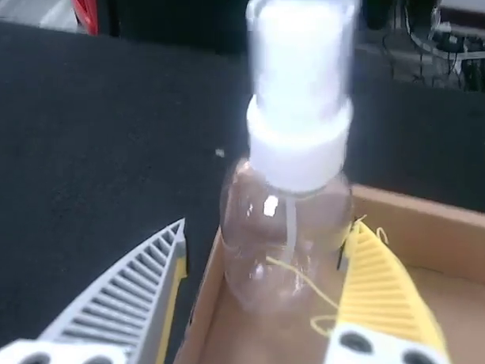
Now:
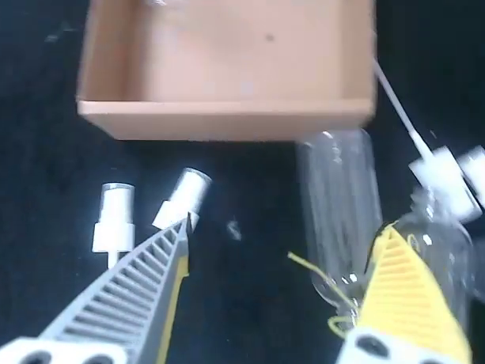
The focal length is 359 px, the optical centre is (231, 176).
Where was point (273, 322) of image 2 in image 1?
out of view
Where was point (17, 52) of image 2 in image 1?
[15, 272]
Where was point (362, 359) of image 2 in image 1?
on the gripper
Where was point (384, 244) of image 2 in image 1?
on the gripper
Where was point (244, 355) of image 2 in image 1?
out of view
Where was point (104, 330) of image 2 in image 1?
on the gripper
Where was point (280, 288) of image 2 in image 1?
out of view
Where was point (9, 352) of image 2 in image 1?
on the gripper
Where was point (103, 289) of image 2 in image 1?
on the gripper
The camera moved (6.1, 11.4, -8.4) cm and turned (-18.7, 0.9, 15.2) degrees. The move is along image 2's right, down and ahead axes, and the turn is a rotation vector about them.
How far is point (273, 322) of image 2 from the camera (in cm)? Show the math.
Match in image 1: out of view, so can't triangulate
Depth ≈ 22.0 cm
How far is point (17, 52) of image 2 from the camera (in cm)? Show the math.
Match in image 1: (15, 272)
Lens distortion: small
Corrected for the turn = (15, 272) rotated by (18.7, -0.9, -15.2) degrees = (36, 205)
Disparity in y = 205 - 52 = 153 px
Pixels from centre = 205 - 176 = 29 px
Depth = (focal length × move down - pixels from centre × move ahead) / disparity = (359 × 11.4 - 29 × (-8.4)) / 153 = (4092.6 - (-243.6)) / 153 = 4336.2 / 153 = 28.3 cm
